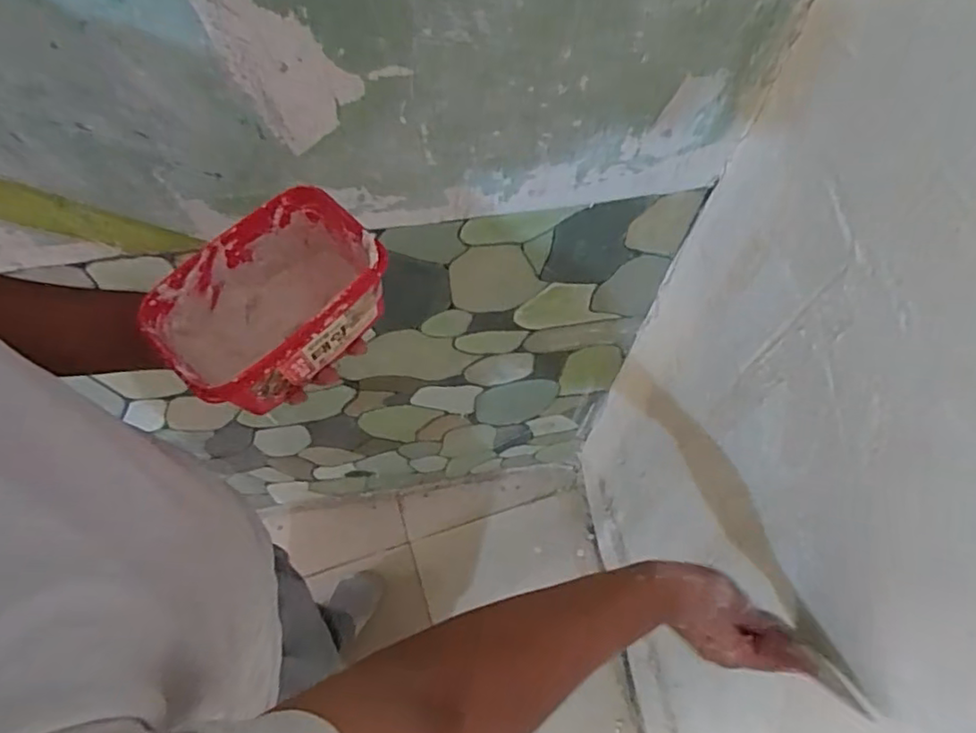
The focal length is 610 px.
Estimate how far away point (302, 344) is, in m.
0.411
